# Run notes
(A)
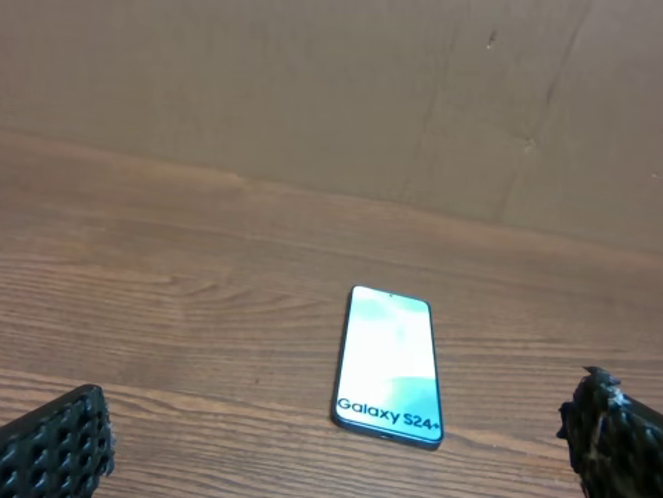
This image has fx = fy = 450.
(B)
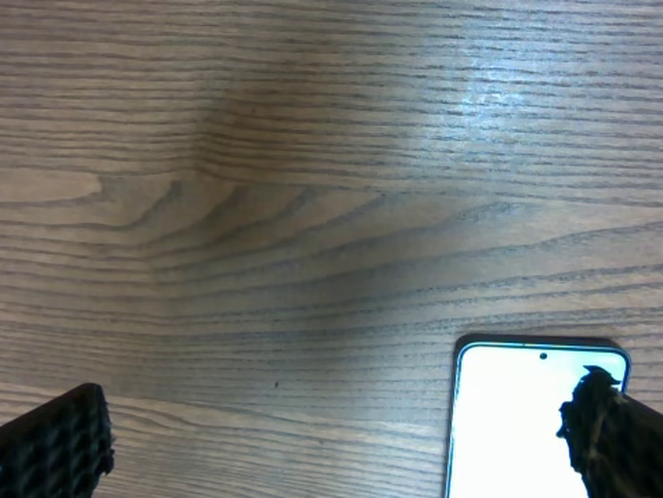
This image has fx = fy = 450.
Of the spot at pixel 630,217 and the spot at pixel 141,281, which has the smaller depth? spot at pixel 630,217
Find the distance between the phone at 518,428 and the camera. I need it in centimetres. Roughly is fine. 22
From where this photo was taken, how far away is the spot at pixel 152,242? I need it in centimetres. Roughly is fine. 22
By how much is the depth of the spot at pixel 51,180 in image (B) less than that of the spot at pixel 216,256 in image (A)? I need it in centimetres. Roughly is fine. 22
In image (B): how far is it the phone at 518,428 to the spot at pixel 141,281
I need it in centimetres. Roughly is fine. 20
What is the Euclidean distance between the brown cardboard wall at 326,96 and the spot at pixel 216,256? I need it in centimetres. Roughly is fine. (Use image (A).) 25
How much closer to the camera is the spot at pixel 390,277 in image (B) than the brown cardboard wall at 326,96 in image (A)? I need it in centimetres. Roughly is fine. 33
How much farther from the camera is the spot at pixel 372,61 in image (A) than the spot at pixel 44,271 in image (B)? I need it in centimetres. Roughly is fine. 30
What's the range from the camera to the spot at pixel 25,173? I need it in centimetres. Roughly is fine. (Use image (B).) 21
